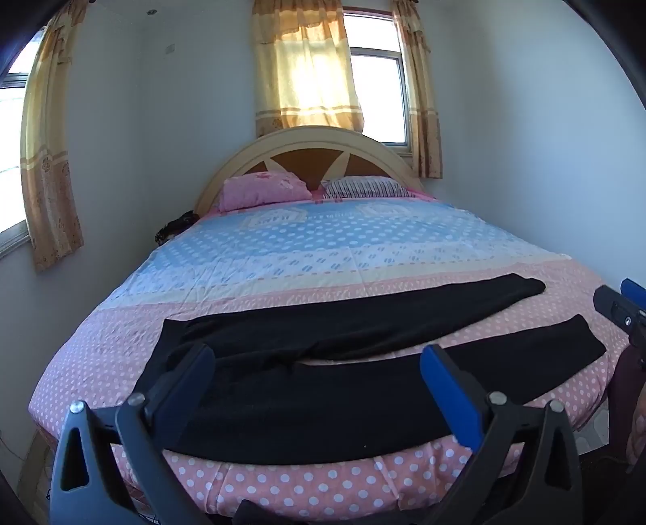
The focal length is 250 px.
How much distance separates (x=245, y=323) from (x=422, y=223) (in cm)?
84.0

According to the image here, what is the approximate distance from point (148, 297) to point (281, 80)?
6.122ft

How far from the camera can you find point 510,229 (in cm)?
153.6

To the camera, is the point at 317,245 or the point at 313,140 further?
the point at 313,140

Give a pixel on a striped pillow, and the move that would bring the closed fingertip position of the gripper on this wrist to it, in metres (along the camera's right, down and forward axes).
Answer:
[365, 187], offset (0.345, -0.643, 1.477)

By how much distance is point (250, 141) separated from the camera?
1742 mm

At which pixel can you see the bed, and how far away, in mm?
[306, 250], 759 mm

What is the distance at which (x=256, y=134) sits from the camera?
170.9 cm

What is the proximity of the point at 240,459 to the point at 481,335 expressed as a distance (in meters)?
0.40

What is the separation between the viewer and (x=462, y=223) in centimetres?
96.7

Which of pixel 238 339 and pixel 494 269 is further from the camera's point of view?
pixel 494 269

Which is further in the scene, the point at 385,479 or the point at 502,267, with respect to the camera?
the point at 502,267

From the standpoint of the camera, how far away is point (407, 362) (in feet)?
1.04

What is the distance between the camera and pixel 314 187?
1885 millimetres

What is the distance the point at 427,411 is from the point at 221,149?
2128 mm

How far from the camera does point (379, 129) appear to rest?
1.84 metres

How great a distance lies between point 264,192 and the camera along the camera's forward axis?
147.1 cm

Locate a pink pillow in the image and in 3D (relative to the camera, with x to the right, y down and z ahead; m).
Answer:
(265, 190), at (-0.318, -0.535, 1.472)

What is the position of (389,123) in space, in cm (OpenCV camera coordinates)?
(65.2, -134.2, 181.4)

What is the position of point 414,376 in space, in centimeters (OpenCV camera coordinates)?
(13.1, 13.4, 29.1)
